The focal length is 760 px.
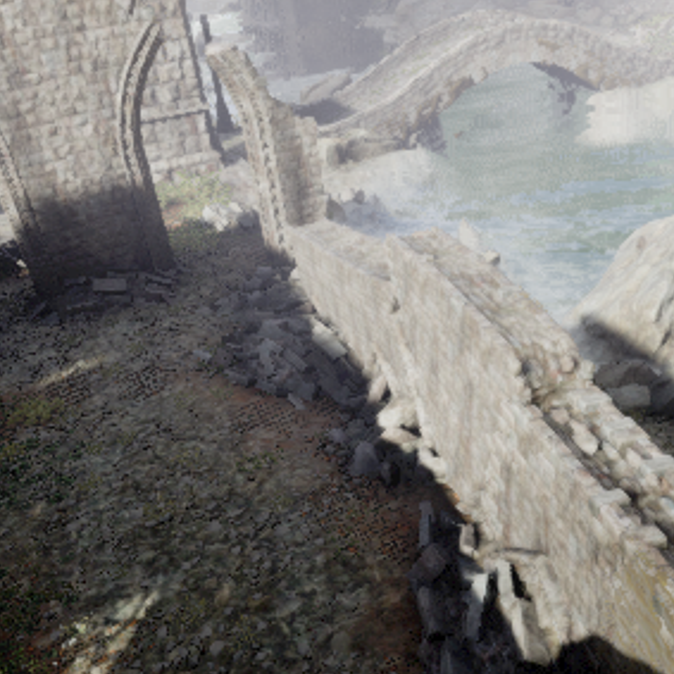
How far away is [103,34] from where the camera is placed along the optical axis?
698 inches

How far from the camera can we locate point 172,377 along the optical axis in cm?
1487

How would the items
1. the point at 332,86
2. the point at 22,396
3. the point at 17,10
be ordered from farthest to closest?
1. the point at 332,86
2. the point at 17,10
3. the point at 22,396

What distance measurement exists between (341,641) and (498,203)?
24.4m

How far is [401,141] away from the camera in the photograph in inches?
1343

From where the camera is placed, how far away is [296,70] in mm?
68933

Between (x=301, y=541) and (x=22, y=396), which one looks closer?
(x=301, y=541)

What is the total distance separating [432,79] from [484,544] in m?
28.6

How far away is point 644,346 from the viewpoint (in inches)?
611

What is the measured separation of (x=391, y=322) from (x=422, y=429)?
5.89ft

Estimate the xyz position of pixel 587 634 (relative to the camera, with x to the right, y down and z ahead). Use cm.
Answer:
(227, 269, 648)

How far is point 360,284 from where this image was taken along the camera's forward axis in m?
12.8

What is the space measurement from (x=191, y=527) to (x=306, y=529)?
5.54 ft

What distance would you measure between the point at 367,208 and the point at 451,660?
2212cm

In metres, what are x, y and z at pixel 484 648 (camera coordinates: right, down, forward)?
(1.51, 3.19, 7.34)

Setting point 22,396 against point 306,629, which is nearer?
point 306,629

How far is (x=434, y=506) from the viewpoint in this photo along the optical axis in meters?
10.0

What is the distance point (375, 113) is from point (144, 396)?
74.4 feet

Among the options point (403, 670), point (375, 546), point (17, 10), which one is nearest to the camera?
point (403, 670)

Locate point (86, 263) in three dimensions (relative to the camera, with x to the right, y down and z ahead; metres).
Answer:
(-6.10, -1.67, 19.42)

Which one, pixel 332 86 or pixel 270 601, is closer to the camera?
pixel 270 601

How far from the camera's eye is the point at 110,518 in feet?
35.6

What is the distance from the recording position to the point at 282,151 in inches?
796
